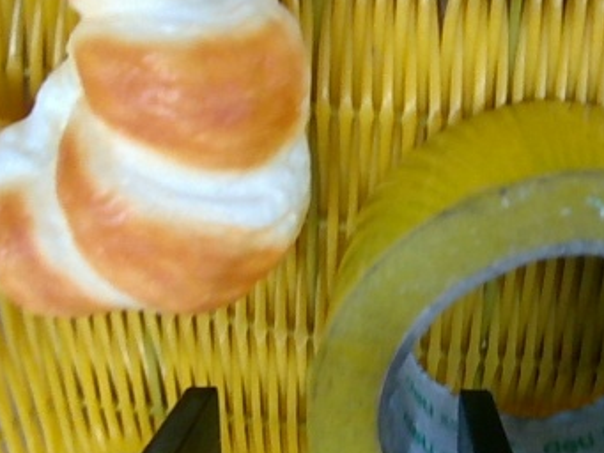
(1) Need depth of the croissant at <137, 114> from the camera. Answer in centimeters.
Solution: About 13.0 centimeters
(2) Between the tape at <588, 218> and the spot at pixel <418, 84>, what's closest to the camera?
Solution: The tape at <588, 218>
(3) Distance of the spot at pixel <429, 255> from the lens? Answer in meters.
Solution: About 0.130 meters
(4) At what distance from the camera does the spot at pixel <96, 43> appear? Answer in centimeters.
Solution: About 13.1 centimeters
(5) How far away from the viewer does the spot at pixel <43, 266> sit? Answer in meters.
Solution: About 0.153 meters
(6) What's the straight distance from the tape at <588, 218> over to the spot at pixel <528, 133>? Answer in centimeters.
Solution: About 2.8 centimeters
